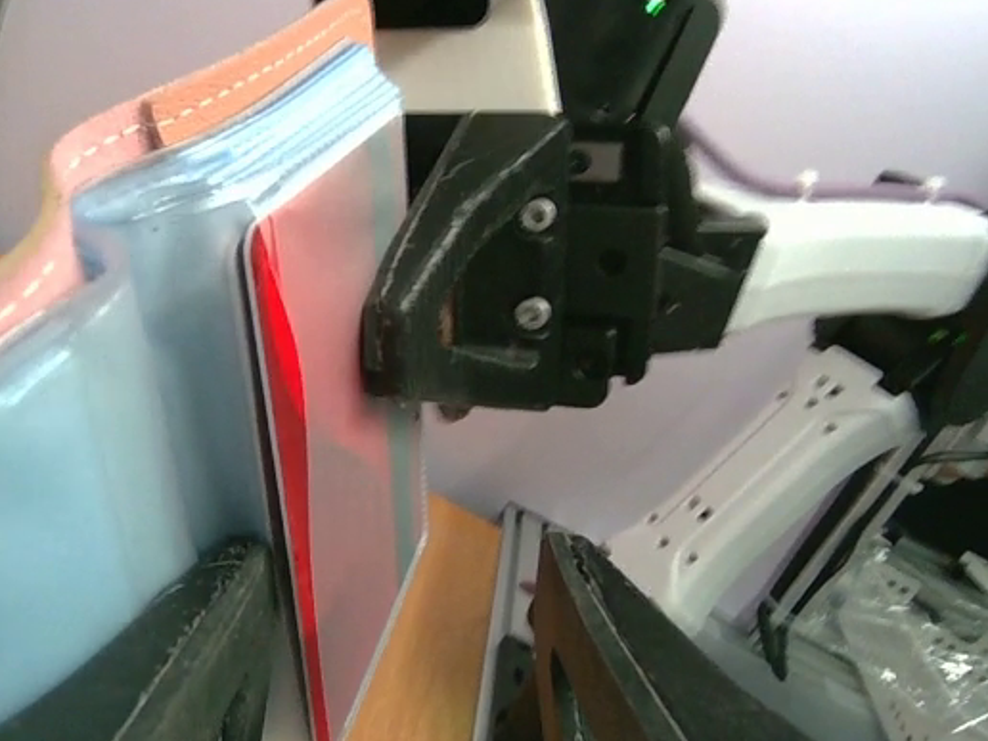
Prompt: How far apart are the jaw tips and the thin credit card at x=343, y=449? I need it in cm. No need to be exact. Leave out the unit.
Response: 2

